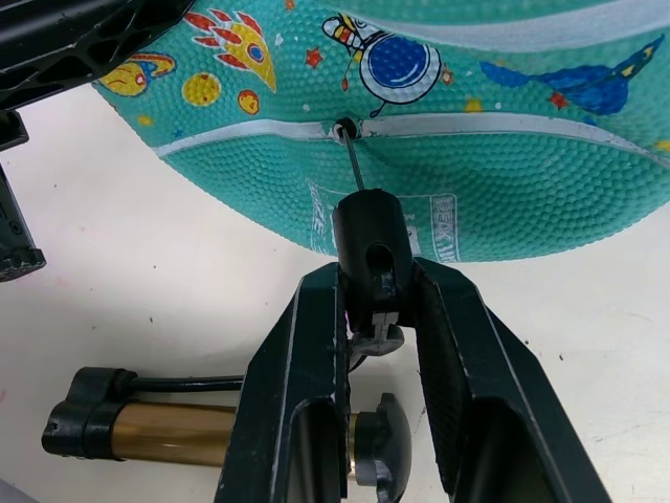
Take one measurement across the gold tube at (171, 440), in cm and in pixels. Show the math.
True size: about 2.7 cm
Edges: (170, 462), (175, 404)
Size in pixels = sqrt((175 - 170)^2 + (462 - 404)^2) = 58 px
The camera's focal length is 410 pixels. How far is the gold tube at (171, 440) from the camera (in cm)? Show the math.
Depth = focal length * true size / size in pixels = 410 * 2.7 / 58 = 19.1 cm
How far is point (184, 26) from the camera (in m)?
0.113
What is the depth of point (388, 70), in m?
0.104
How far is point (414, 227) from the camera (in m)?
0.128
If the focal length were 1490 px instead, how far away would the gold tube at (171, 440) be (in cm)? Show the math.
Depth = focal length * true size / size in pixels = 1490 * 2.7 / 58 = 69.4 cm
